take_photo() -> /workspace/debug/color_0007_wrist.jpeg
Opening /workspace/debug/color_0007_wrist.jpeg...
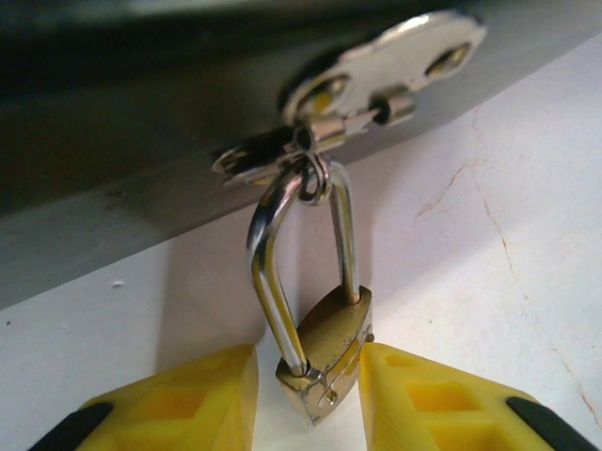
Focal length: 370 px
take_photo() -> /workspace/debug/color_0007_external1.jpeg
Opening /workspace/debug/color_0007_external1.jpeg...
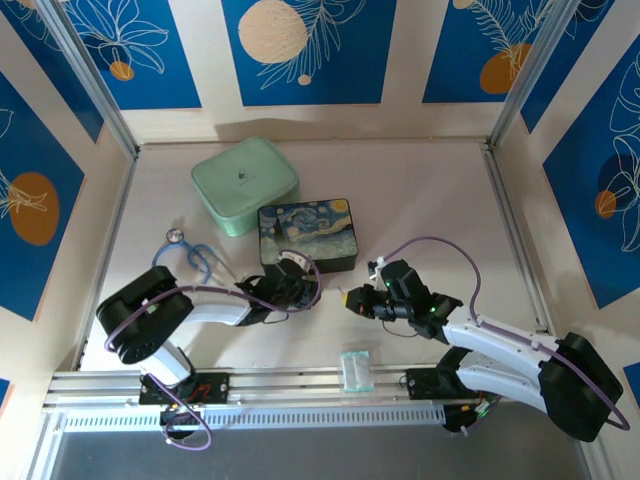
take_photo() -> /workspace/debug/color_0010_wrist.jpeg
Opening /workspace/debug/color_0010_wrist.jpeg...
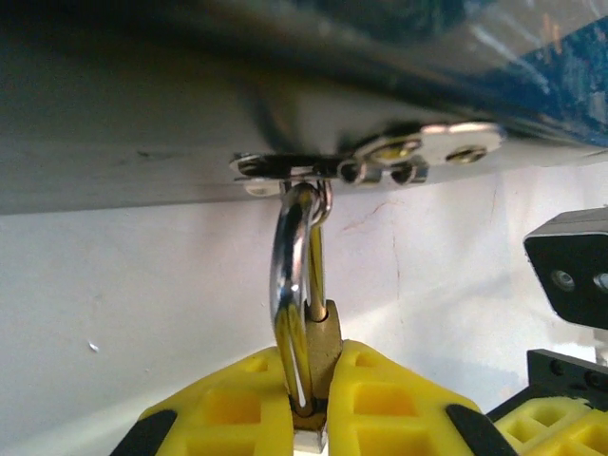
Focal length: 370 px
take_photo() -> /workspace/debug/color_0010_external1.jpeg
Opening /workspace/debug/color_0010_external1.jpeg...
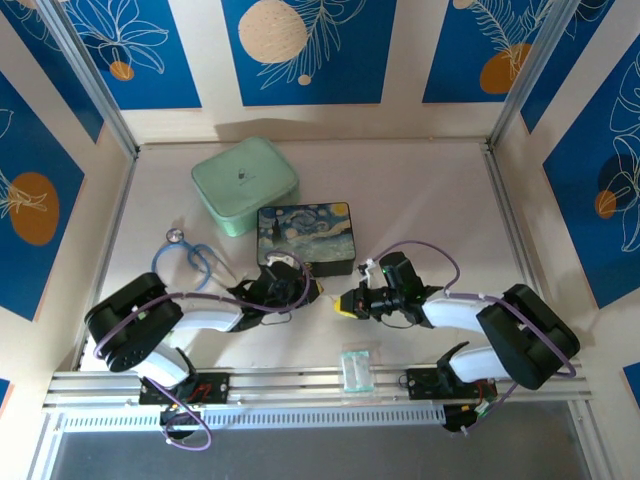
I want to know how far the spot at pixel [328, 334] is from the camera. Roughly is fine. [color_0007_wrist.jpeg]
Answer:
8cm
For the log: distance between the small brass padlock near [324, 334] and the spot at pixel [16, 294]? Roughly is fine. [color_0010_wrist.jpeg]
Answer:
7cm
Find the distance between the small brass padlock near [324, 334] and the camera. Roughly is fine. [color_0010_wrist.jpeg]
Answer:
9cm
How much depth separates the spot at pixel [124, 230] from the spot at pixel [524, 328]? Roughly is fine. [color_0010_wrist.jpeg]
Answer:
21cm
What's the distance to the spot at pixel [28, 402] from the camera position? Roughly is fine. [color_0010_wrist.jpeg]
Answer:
8cm
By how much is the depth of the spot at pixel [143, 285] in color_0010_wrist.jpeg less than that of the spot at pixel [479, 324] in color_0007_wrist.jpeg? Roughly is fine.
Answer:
4cm
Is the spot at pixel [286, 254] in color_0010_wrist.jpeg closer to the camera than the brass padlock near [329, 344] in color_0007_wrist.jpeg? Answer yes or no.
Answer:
Yes
